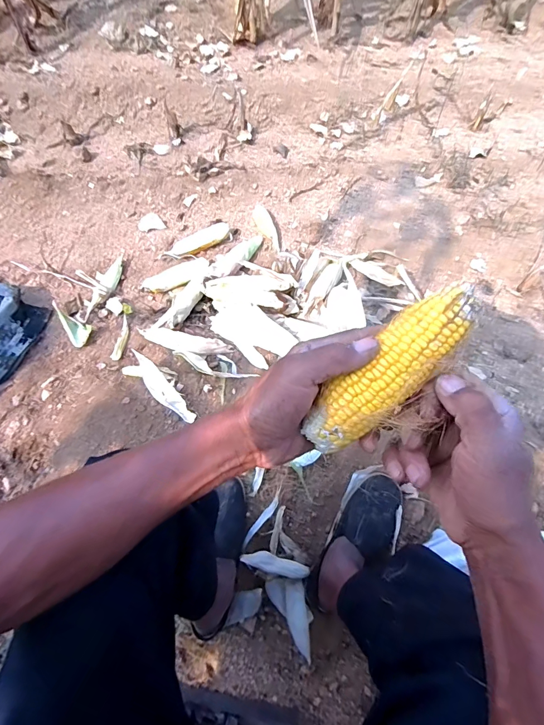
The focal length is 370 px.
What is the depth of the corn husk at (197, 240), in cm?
105.8
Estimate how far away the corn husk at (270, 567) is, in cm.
69.2
